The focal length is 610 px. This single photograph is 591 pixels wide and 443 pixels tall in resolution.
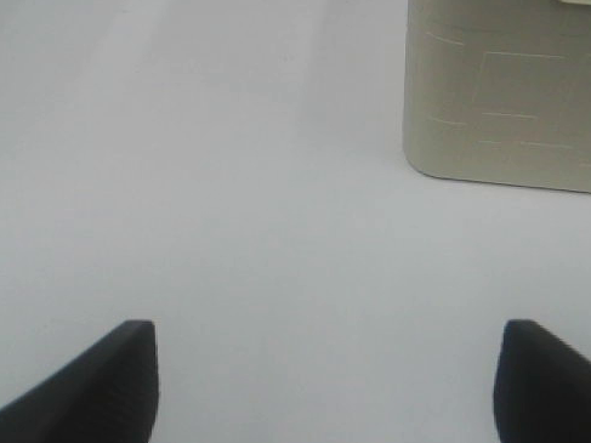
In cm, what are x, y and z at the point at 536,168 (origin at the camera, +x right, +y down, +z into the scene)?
(18.2, -4.0, 44.9)

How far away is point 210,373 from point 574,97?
294mm

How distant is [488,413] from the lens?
367 mm

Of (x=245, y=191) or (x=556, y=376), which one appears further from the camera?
(x=245, y=191)

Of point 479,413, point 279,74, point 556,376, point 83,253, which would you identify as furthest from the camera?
point 279,74

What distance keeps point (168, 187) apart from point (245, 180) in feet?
0.199

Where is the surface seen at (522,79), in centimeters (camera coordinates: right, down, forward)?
(14.6, -9.1, 38.2)

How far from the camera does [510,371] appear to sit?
0.112 metres

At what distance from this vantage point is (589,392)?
0.088 meters

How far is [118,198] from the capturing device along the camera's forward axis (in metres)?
0.477

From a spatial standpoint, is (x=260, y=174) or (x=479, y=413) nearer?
(x=479, y=413)

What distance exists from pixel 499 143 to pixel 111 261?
291 mm

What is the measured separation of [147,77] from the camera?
1.864ft

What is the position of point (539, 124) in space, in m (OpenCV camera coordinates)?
(0.168, -0.067, 0.411)

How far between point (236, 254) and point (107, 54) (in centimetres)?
27.3

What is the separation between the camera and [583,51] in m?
0.356

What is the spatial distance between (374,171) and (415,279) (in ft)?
0.344

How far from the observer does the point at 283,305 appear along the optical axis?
1.377 feet

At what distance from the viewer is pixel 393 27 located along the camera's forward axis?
2.007 feet

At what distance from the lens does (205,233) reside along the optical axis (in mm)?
455

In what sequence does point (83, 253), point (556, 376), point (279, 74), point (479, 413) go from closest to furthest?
1. point (556, 376)
2. point (479, 413)
3. point (83, 253)
4. point (279, 74)

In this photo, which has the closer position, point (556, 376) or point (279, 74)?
point (556, 376)

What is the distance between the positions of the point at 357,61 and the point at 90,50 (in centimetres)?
25.6
